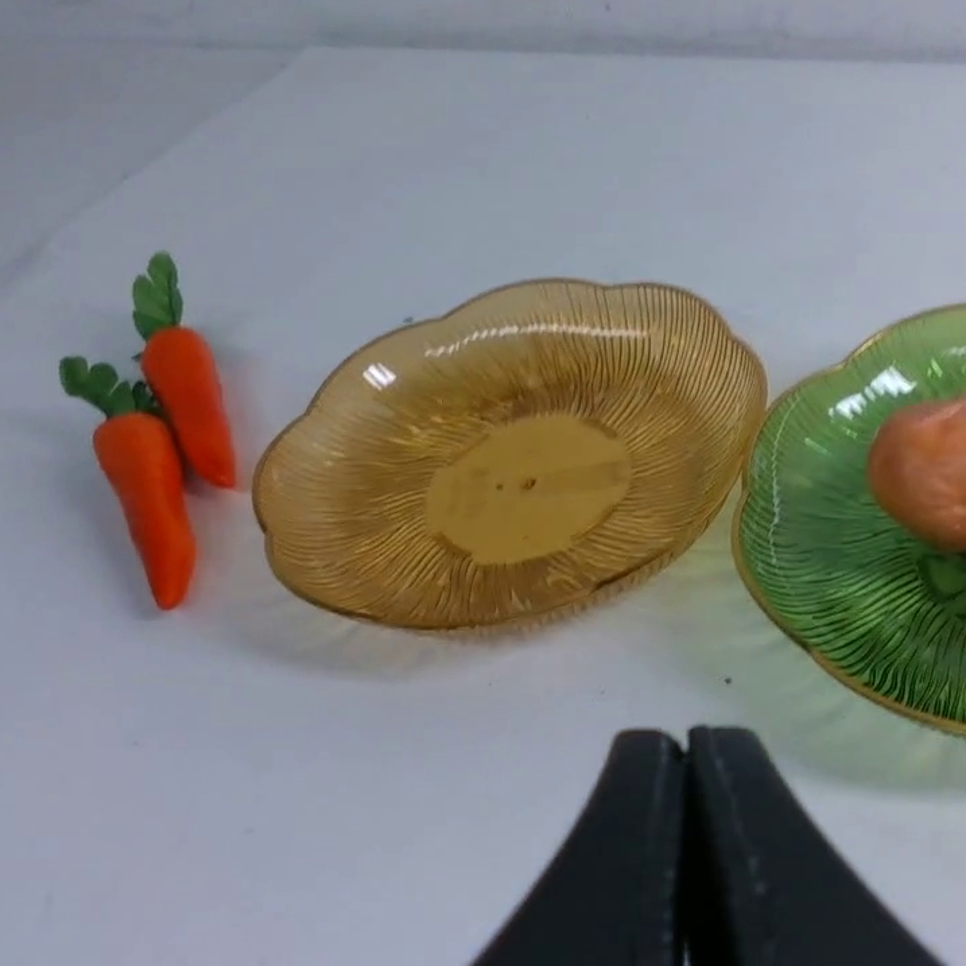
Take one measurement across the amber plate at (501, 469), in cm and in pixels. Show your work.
True size ≈ 23.7 cm
Opposite edges: (269, 561), (756, 358)
Size in pixels = √((756 - 269)² + (561 - 358)²) = 528 px
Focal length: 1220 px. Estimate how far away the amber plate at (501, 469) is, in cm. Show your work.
Distance = focal length × true size / size in pixels = 1220 × 23.7 / 528 = 54.8 cm
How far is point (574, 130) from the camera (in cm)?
88.6
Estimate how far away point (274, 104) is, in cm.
104.6
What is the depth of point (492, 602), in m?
0.523
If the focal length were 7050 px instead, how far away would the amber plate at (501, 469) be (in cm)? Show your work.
Distance = focal length × true size / size in pixels = 7050 × 23.7 / 528 = 316.4 cm
